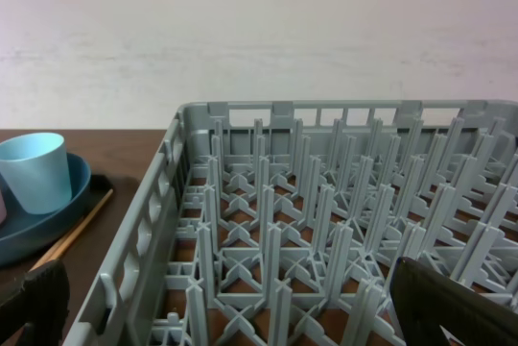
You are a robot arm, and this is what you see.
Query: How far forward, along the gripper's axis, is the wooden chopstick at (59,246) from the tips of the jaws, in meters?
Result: 0.196 m.
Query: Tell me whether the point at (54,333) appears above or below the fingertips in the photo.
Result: Below.
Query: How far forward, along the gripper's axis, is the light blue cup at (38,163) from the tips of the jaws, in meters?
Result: 0.236 m.
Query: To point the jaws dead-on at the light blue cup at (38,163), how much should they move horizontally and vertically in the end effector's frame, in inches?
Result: Left: 8.4 in and down: 2.4 in.
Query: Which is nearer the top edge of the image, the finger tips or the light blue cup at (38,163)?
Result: The light blue cup at (38,163).
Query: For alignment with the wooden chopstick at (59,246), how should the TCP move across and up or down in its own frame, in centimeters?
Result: Left: 18.7 cm and down: 14.0 cm.
